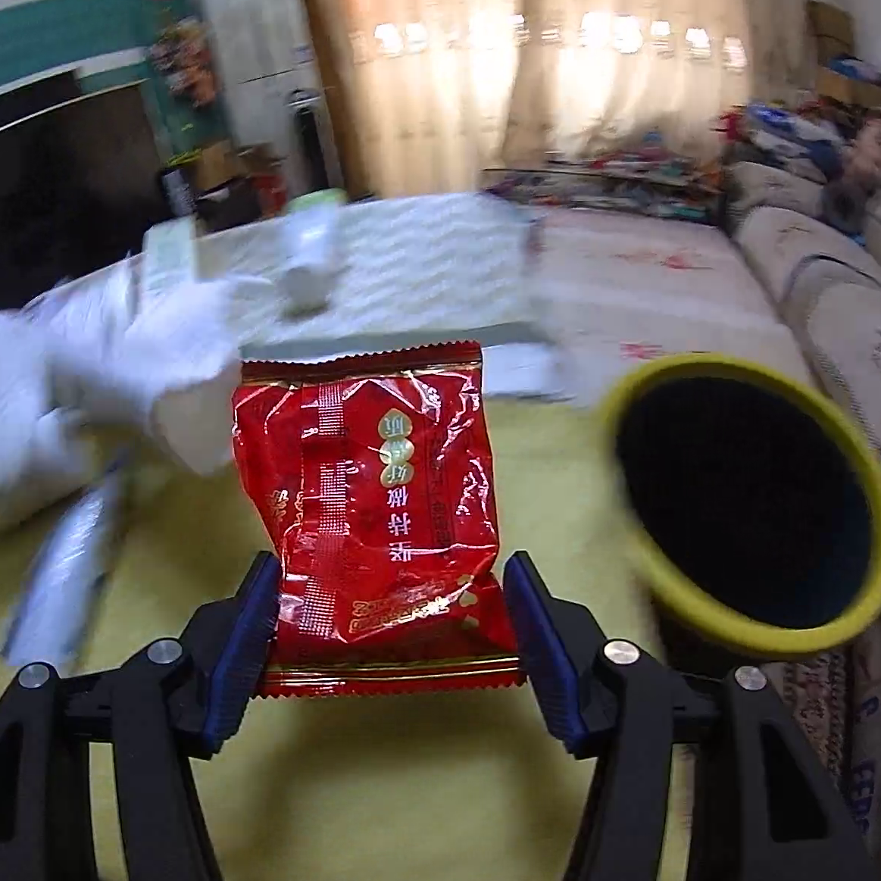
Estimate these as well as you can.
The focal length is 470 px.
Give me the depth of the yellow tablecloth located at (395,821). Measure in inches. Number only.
4.1
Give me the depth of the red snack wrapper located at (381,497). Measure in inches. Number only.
4.9
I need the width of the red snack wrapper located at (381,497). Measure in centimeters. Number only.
6.2
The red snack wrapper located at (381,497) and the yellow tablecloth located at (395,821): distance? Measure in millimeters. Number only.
99
